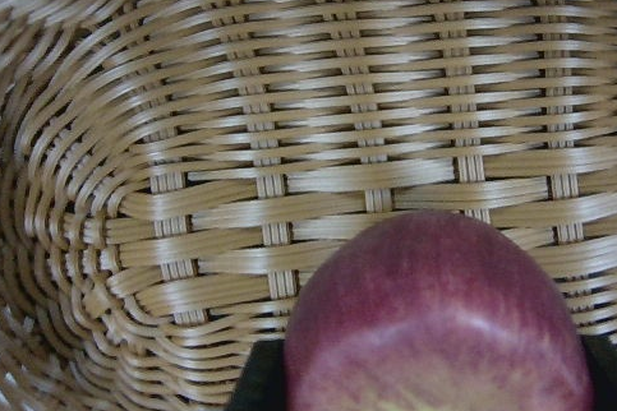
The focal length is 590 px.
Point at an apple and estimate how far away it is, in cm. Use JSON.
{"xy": [434, 343], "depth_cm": 11.7}
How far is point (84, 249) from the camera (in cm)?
19.7
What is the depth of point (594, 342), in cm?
14.2
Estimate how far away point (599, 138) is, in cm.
19.8
